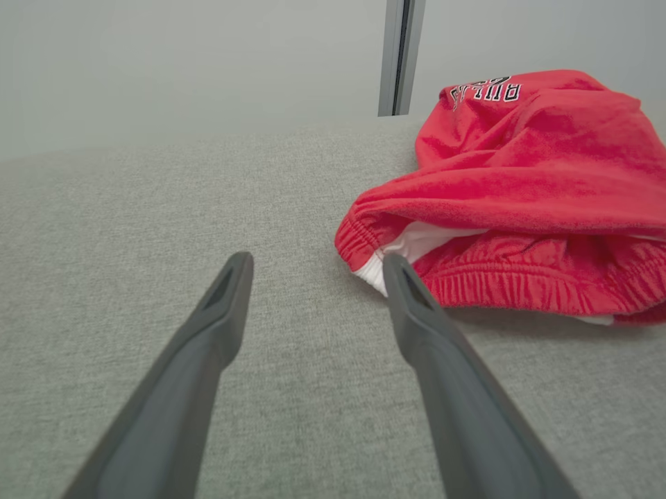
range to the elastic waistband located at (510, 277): 0.138 m.
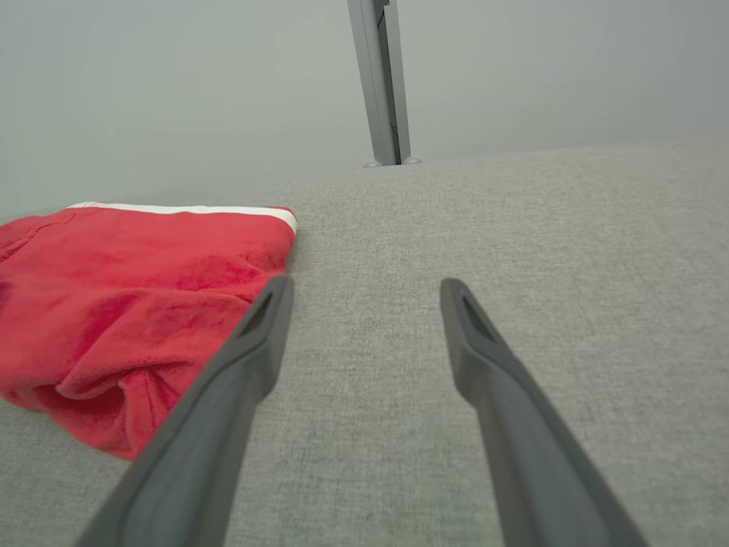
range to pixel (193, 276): 0.185 m.
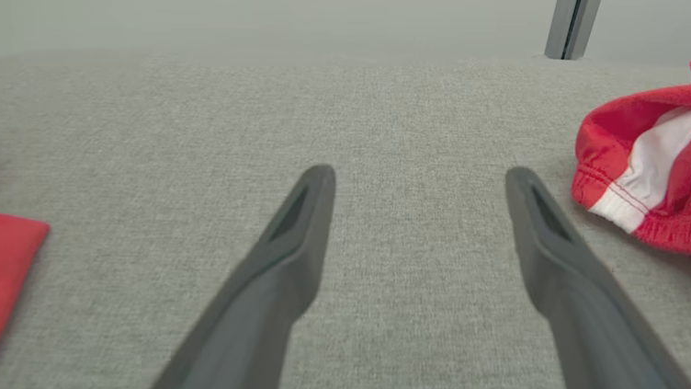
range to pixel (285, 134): 0.272 m.
